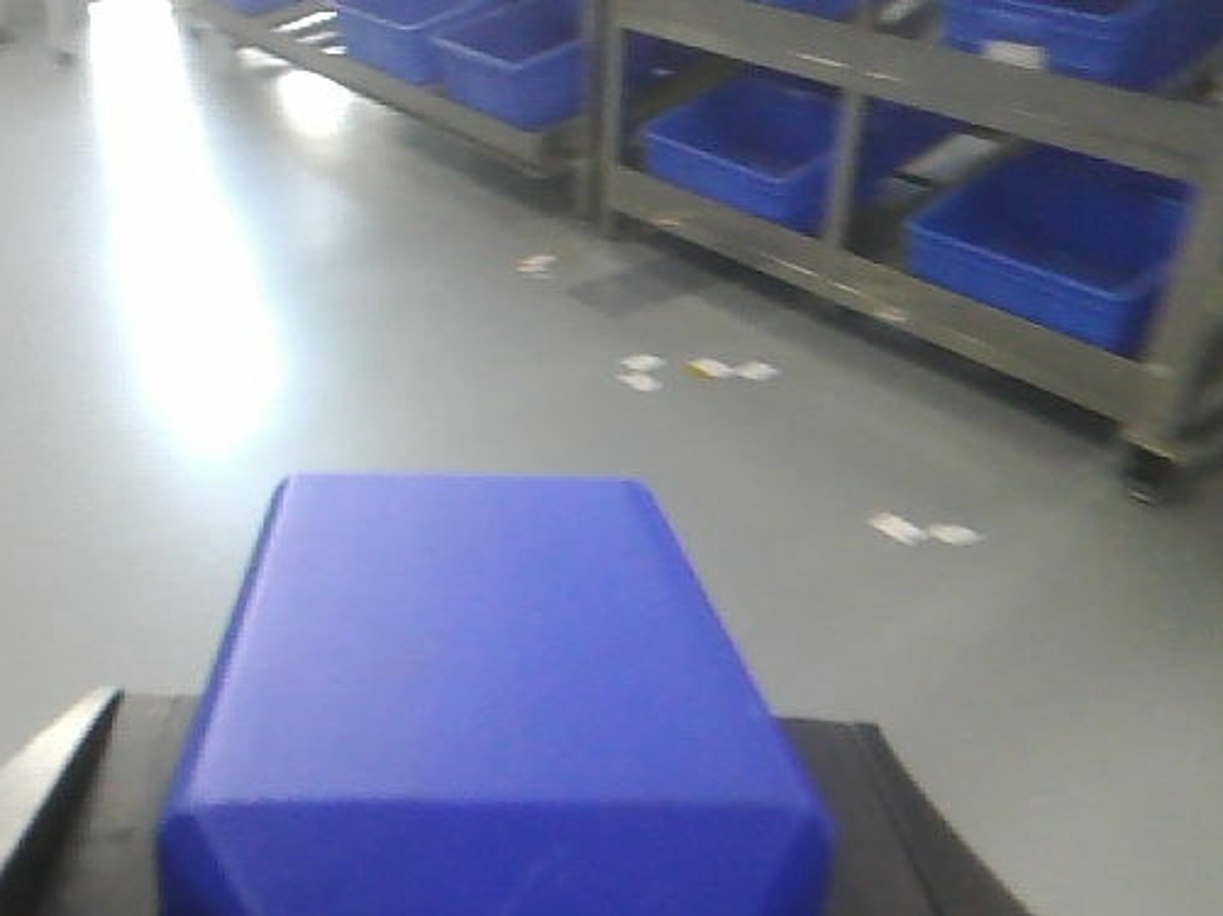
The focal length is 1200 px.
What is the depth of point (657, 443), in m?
2.052
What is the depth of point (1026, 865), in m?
1.314
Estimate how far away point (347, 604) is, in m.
0.104
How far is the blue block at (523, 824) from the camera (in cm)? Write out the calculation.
Physical size ≈ 4.4 cm
Opposite edges: (162, 824), (826, 824)
Size in the image = 826 − 162 = 664 px
Depth = focal length × physical size / size in the image = 1200 × 4.4 / 664 = 8.0 cm
